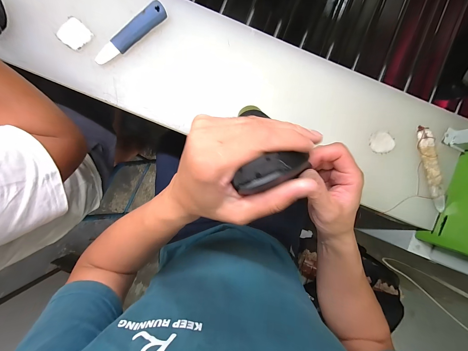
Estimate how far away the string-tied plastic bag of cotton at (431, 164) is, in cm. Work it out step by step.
Edge pixels: (422, 126), (440, 212)
Real size ≈ 17.4 cm
Size in pixels = √((440 - 422)² + (212 - 126)²) = 88 px
Focal length ≈ 210 px
Depth = focal length × real size / size in pixels = 210 × 17.4 / 88 = 41.5 cm
